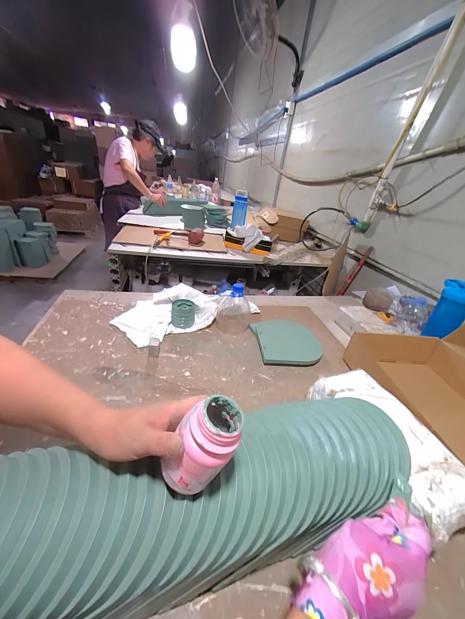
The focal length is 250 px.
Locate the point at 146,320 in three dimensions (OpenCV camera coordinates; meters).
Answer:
(-0.243, 0.031, 0.694)

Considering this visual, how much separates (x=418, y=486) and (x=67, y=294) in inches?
37.79

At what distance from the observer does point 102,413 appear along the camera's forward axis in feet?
0.844

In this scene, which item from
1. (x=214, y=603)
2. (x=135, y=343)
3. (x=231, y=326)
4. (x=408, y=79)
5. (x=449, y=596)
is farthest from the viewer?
(x=408, y=79)

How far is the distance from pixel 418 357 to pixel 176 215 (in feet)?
6.782

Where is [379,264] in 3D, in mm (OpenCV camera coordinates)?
(766, -234, 1283)

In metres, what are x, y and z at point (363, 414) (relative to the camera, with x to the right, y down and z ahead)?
(0.186, 0.150, 0.351)

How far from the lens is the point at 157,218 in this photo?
2.200m

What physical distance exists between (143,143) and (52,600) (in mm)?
2832

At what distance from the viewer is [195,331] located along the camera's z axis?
0.703m

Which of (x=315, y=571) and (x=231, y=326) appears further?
(x=231, y=326)

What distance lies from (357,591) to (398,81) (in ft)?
5.515

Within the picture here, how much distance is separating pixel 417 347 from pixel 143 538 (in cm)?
73.4

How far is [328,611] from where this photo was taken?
7.82 inches

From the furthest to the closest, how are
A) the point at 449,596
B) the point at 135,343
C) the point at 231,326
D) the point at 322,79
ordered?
1. the point at 322,79
2. the point at 231,326
3. the point at 135,343
4. the point at 449,596

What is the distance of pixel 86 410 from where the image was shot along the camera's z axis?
0.260m

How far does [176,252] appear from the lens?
1.443 metres

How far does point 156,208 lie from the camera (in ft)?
7.448

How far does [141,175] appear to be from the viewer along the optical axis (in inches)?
83.27

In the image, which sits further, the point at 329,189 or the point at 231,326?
the point at 329,189

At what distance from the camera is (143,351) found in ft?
1.981

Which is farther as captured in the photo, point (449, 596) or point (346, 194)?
point (346, 194)

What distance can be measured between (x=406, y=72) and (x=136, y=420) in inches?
64.94
